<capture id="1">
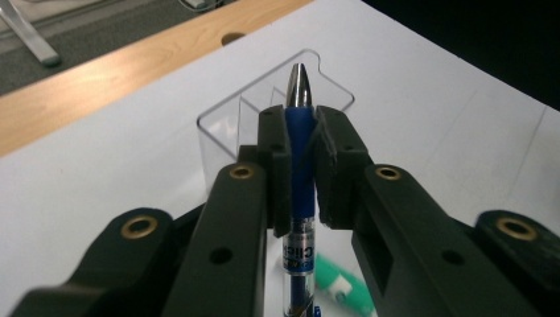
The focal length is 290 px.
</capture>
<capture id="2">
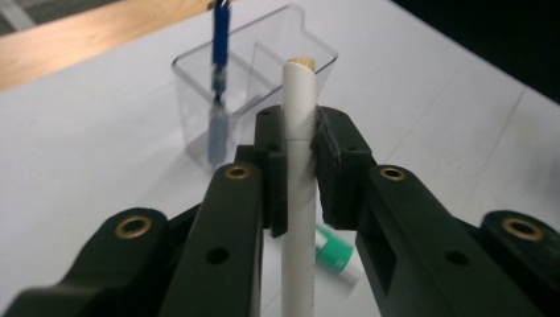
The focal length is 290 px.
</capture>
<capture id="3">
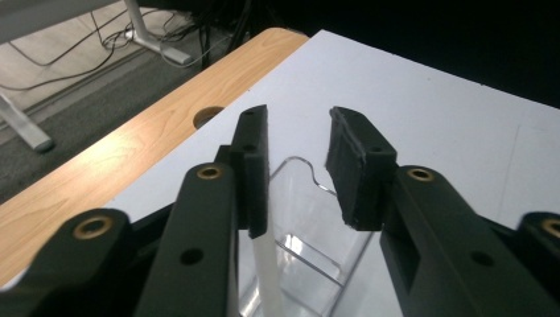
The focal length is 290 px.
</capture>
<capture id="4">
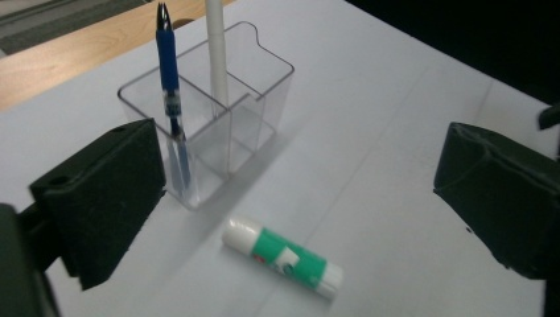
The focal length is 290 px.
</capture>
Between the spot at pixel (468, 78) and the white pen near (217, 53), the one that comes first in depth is the white pen near (217, 53).
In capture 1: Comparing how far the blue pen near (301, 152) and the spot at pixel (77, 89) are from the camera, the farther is the spot at pixel (77, 89).
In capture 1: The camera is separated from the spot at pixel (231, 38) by 43.7 cm.
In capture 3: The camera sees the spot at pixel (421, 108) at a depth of 35.1 cm.
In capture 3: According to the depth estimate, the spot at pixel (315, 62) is 41.0 cm from the camera.
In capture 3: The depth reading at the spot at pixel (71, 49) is 154.2 cm.
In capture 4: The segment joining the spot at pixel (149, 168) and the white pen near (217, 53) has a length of 16.5 cm.
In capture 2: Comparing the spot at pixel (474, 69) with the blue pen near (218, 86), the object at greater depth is the spot at pixel (474, 69).
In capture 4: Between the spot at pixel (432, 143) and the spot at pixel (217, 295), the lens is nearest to the spot at pixel (217, 295).
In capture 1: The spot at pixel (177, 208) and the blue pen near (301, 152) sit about 18.9 cm from each other.
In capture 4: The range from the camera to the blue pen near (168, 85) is 19.7 cm.
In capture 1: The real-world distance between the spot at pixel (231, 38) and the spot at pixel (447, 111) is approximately 32.9 cm.
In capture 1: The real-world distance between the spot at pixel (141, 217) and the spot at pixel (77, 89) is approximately 35.6 cm.
